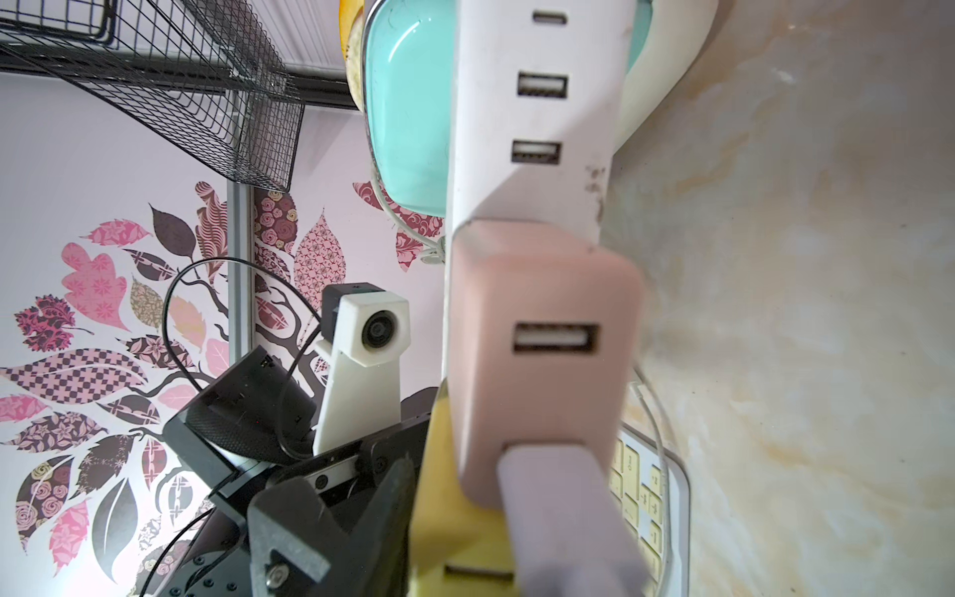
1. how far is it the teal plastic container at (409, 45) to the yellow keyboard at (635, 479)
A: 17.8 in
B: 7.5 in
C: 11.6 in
C
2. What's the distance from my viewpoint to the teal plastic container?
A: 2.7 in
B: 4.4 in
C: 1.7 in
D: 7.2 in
D
